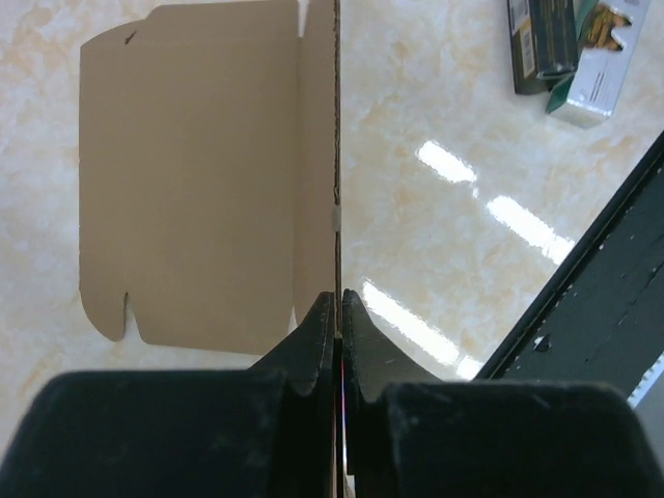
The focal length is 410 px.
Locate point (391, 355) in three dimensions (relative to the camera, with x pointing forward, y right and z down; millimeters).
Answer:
(88, 12, 23)

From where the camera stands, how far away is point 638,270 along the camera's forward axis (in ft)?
1.380

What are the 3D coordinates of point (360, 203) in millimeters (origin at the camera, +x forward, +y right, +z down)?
(434, 25, -49)

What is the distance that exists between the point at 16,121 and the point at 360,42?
39.1 centimetres

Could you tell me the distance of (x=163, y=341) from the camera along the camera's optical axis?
1.427 ft

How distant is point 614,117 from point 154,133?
1.629ft

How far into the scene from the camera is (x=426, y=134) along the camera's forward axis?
43.4cm

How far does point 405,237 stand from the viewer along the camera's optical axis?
1.418 feet

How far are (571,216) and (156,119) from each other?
1.503 ft

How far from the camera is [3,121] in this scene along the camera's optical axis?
1.459 feet

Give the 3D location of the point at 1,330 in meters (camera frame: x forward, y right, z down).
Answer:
(0.440, -0.369, 0.089)

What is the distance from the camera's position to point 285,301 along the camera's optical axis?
1.399ft

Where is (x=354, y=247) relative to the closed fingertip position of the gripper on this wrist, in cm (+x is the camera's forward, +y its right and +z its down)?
(28.4, 1.7, -2.2)

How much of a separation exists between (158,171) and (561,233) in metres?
0.438

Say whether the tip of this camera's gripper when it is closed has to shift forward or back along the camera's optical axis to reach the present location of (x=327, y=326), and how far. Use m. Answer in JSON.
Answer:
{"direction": "back", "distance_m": 0.043}

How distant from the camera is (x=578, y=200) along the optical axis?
0.429 metres

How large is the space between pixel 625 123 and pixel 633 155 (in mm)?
35

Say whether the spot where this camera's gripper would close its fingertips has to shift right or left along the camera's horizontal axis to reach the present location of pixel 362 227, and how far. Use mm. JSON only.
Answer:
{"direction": "right", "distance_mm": 26}

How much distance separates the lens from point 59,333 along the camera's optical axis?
43.8 centimetres

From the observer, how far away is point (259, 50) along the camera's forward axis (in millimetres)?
431

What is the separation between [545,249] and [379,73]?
26.0cm

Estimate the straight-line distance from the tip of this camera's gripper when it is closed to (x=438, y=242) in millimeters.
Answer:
303
